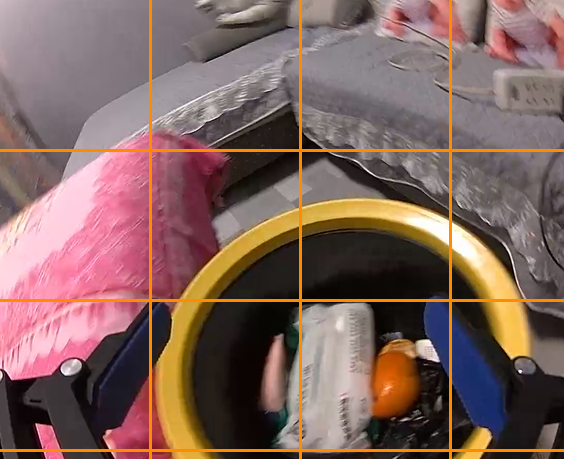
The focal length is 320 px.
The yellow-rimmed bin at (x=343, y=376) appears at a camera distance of 26cm.
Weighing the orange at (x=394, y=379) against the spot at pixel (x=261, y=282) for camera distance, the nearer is the orange at (x=394, y=379).
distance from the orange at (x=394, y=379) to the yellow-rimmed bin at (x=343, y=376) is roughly 5cm
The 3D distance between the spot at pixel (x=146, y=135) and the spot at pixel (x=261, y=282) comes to 43cm.
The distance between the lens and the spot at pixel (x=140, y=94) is 142cm.
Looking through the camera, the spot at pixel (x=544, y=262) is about 40cm away.
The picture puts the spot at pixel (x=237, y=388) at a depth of 27cm.
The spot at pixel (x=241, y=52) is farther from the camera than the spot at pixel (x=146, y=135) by 81cm.
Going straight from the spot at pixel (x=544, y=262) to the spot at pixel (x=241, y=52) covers 150cm.
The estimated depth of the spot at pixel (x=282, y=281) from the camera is 31cm.
